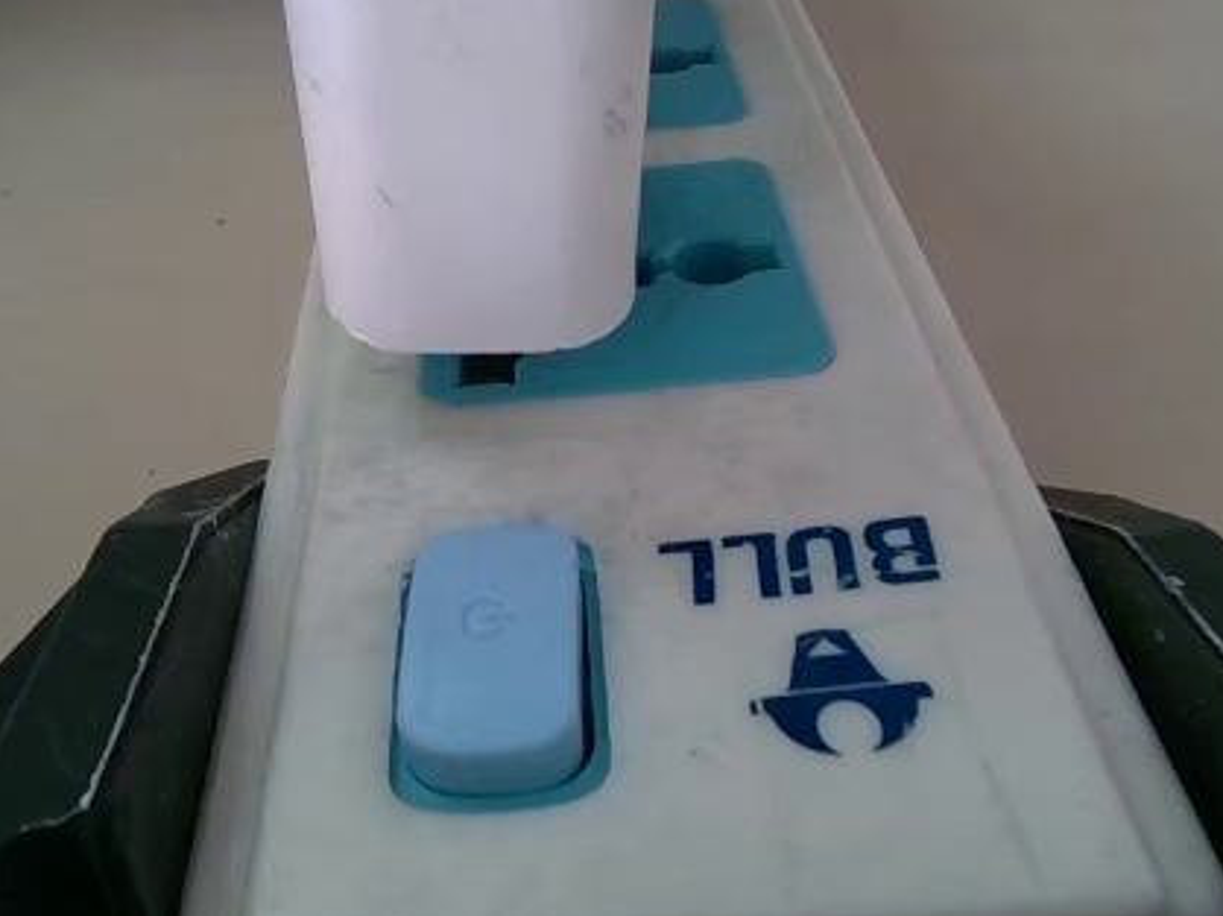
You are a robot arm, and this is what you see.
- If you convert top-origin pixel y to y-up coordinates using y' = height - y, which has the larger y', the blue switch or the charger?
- the charger
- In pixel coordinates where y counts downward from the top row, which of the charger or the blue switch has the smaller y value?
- the charger
